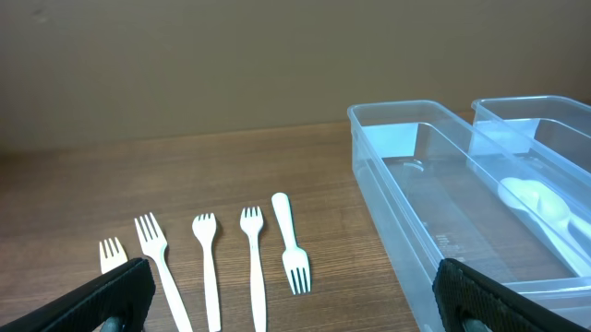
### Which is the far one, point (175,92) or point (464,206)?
point (175,92)

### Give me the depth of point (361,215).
about 38 cm

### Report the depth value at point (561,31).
about 58 cm

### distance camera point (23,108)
about 56 cm

